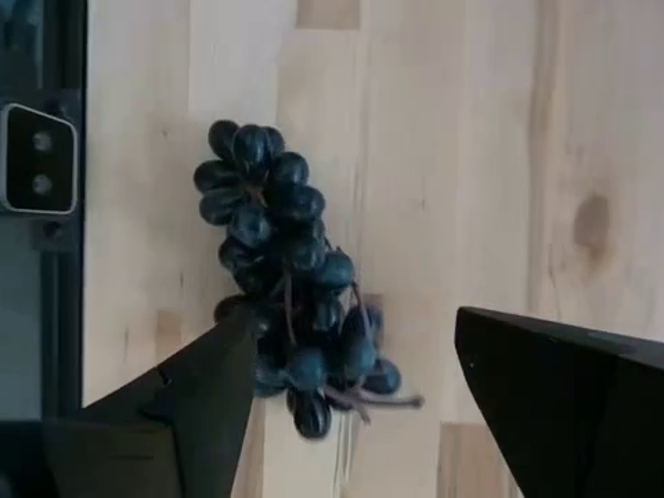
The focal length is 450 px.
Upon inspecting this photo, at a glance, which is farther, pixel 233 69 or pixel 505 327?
pixel 233 69

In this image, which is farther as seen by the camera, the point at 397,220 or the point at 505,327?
the point at 397,220

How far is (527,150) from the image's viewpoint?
219 mm

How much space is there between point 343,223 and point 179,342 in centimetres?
10.2

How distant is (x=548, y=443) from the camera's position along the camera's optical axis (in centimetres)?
7.2

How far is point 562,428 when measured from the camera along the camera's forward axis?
69 mm

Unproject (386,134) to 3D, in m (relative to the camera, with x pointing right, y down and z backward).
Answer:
(0.026, -0.055, -0.218)

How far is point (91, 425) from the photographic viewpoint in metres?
0.041

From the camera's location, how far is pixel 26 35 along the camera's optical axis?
0.203 metres

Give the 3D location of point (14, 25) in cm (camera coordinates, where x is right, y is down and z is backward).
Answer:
(-14.6, -10.3, -19.9)

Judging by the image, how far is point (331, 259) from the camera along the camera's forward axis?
185mm

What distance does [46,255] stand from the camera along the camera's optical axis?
0.221m

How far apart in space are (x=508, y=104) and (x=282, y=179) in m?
0.118

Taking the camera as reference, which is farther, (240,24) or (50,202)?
(240,24)

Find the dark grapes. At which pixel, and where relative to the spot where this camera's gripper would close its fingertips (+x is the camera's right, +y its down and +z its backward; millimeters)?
[285,329], offset (-26, 15, -78)

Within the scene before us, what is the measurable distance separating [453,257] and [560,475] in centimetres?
15.6

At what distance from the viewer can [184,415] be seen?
0.198 ft

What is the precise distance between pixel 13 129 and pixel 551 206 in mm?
239
